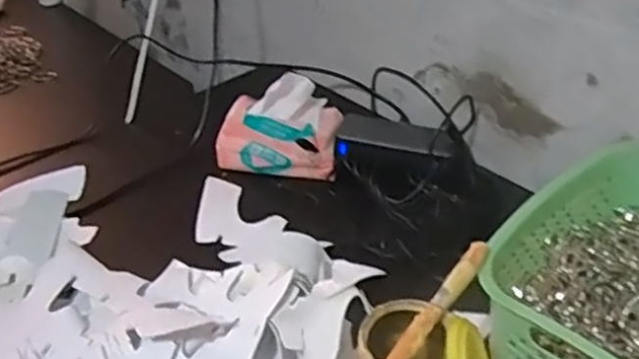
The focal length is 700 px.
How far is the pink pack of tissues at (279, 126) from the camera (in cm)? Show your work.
Edges: (220, 126), (340, 126)
Physical size ≈ 13.9 cm
Size in pixels = 340 − 220 = 120 px
Distance = focal length × physical size ÷ size in pixels = 700 × 13.9 ÷ 120 = 81.1 cm
